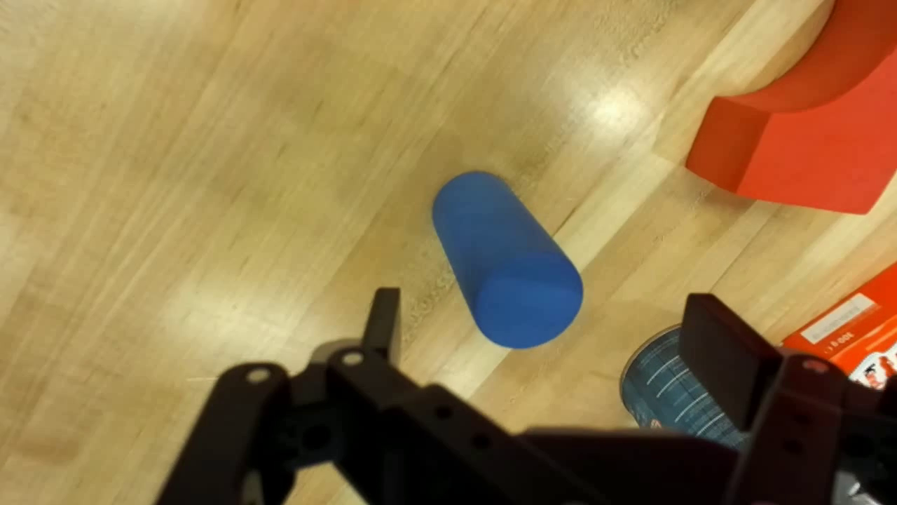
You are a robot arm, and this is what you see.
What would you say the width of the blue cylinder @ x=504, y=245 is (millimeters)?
~35 mm.
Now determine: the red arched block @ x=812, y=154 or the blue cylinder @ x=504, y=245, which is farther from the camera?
The red arched block.
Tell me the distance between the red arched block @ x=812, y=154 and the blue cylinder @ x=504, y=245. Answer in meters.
~0.138 m.
